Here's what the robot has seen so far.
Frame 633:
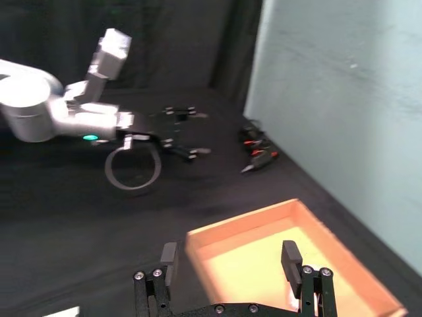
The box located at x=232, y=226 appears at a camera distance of 0.392 metres.
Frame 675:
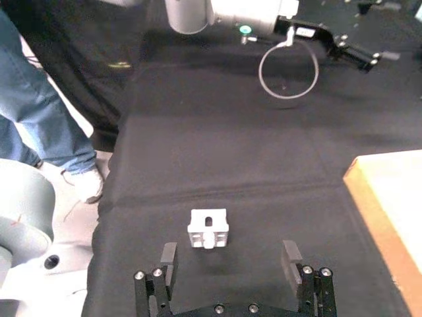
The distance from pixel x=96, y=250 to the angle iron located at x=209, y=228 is 0.121 metres.
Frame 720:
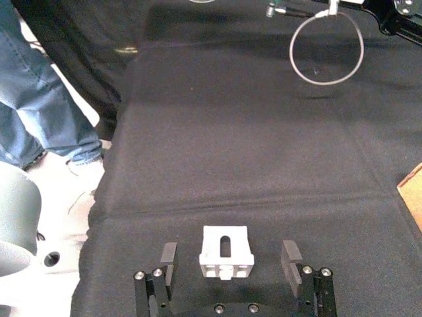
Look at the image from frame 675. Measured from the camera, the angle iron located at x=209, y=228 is 0.226 metres away.
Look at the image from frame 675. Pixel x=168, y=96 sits 0.397 metres from the camera.
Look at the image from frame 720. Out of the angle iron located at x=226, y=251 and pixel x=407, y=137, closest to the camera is the angle iron located at x=226, y=251.
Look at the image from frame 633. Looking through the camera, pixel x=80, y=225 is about 0.377 metres away.
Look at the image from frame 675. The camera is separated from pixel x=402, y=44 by 0.493 metres.
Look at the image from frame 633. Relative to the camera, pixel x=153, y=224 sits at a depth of 0.400 metres.
